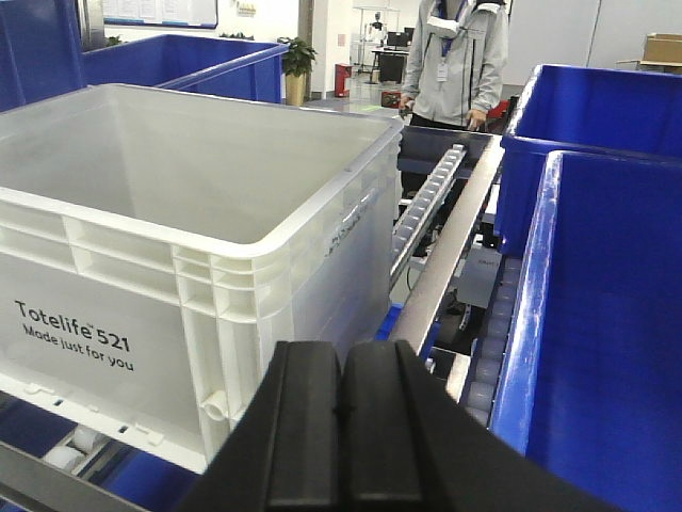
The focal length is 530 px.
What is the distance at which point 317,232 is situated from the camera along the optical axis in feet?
1.176

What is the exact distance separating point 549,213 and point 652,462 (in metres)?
0.217

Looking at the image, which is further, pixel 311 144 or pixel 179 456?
pixel 311 144

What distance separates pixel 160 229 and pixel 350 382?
24.4cm

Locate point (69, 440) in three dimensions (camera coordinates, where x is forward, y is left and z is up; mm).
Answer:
(453, 232, -173)

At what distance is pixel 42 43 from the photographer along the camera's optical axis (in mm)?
685

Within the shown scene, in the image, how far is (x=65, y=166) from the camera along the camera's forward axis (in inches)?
22.79

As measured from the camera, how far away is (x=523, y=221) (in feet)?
2.228

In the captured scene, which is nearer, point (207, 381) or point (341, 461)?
point (341, 461)

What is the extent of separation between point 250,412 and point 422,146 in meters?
1.061

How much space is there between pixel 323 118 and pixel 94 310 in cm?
28.4

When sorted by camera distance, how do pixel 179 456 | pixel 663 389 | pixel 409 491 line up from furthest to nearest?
pixel 663 389 → pixel 179 456 → pixel 409 491

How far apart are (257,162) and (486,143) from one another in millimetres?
616

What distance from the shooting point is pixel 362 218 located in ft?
1.478

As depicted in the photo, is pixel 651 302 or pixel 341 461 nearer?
pixel 341 461

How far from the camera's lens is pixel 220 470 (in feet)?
0.245

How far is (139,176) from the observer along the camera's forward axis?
0.665 m

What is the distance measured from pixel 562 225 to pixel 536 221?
0.197m

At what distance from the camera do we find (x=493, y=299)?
2.053 ft

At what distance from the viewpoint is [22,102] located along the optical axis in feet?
2.260

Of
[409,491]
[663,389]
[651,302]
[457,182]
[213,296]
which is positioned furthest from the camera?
[457,182]

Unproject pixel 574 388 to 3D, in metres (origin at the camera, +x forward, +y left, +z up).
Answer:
(0.498, -0.219, -0.141)

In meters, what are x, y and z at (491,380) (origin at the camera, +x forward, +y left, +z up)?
(0.498, -0.142, -0.134)
